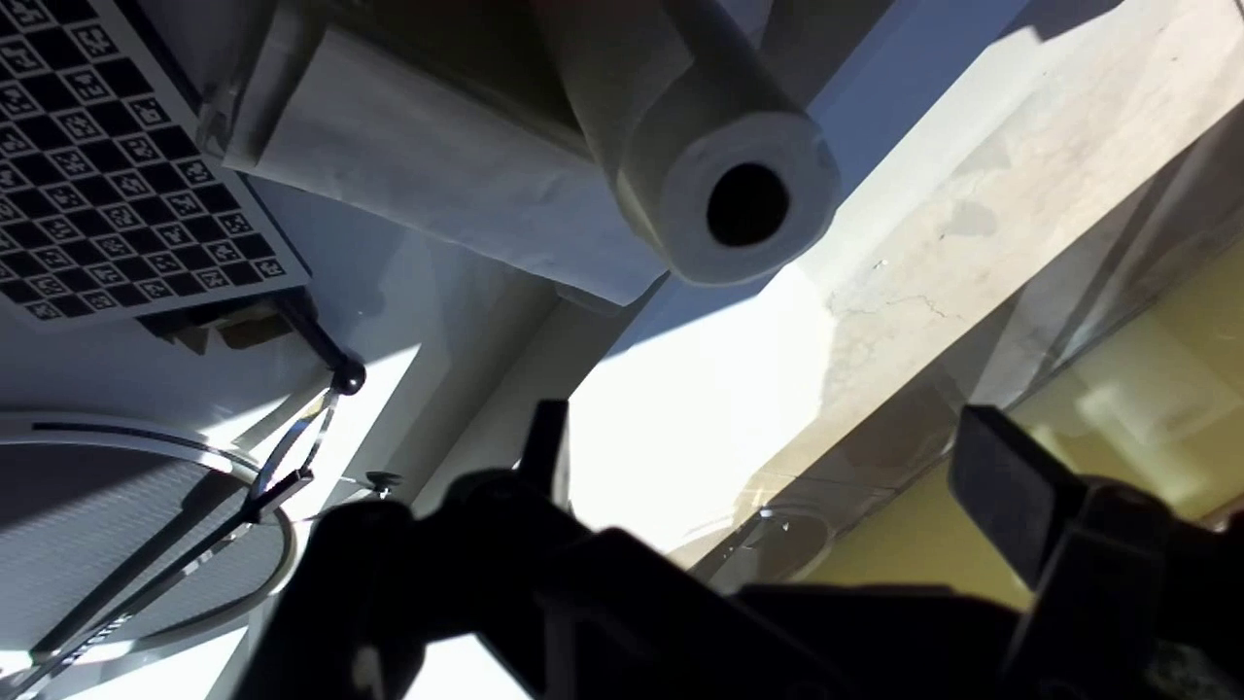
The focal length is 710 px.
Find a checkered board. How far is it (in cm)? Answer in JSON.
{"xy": [140, 236], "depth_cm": 44.2}
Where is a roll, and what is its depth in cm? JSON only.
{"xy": [710, 152], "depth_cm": 28.2}
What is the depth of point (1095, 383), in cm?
328.7
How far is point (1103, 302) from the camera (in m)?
2.99
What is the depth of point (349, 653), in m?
0.08
